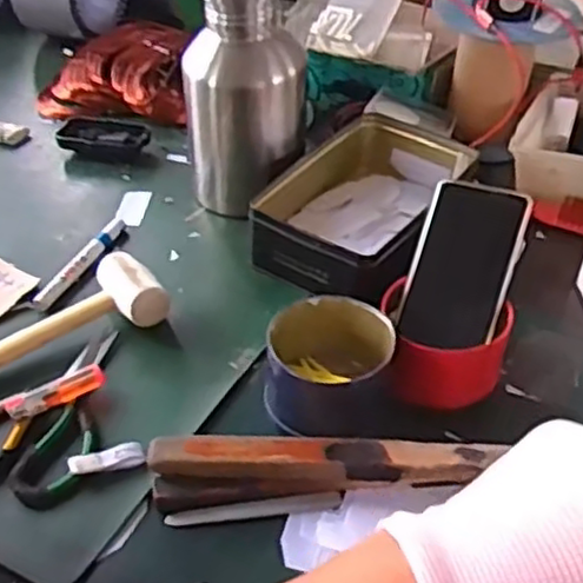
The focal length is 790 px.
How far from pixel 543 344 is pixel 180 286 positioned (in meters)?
0.34

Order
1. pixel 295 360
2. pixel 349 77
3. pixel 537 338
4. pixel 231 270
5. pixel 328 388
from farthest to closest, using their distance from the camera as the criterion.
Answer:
pixel 349 77
pixel 231 270
pixel 537 338
pixel 295 360
pixel 328 388

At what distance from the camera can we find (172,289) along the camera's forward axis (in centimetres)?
77.0

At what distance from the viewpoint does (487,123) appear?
89.5 cm

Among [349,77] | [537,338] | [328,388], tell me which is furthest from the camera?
[349,77]

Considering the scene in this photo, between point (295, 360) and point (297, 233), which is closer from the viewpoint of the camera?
point (295, 360)

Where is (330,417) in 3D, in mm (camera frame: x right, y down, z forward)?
(29, 95, 590)

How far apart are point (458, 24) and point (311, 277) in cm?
32.4

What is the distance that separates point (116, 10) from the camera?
1.18 m

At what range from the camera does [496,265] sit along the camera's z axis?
666 mm

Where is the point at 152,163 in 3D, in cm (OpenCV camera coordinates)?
(-16.7, -15.2, 95.6)

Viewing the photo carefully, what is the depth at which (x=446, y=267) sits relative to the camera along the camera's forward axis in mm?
677

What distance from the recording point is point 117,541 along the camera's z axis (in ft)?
1.84

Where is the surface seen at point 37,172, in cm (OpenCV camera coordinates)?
(-33.8, -15.7, 105.1)

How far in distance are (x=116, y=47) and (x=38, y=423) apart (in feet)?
1.99

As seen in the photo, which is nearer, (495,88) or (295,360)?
(295,360)

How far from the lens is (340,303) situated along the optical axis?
25.57 inches

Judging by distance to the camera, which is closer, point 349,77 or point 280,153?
point 280,153

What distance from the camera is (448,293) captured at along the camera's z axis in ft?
2.21

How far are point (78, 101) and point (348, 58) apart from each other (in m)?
0.35

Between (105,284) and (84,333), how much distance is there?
56mm

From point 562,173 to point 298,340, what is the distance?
1.180ft

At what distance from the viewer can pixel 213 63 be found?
80.4cm
